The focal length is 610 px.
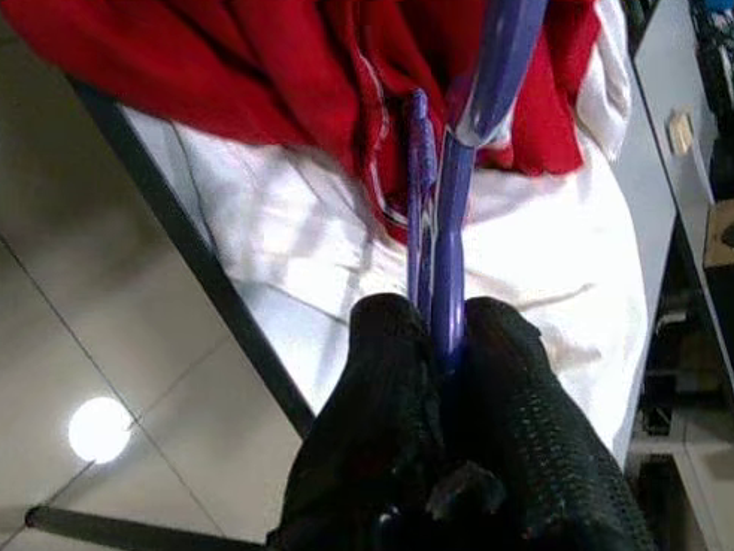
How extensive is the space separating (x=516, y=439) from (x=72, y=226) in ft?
3.20

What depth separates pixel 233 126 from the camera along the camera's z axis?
21.3cm

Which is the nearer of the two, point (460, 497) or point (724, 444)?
point (460, 497)

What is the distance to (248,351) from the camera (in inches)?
9.41

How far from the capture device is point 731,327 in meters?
0.97

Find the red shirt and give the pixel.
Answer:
(206, 11)

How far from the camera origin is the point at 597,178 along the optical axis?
422 millimetres

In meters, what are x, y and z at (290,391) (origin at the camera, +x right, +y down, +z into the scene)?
(-0.030, 0.046, 0.242)

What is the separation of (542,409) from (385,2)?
0.17m

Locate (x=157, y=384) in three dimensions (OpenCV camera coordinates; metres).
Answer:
(-0.336, 0.174, 0.987)

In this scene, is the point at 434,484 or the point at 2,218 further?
the point at 2,218

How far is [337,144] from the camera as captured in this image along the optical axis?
231mm

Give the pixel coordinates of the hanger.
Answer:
[503, 27]

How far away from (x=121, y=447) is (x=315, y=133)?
0.85 meters

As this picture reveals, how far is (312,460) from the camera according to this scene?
2.55 inches

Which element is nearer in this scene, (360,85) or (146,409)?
(360,85)

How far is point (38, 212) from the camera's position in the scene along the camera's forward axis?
0.89 metres

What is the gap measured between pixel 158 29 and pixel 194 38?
0.036 ft

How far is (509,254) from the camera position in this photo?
1.073ft
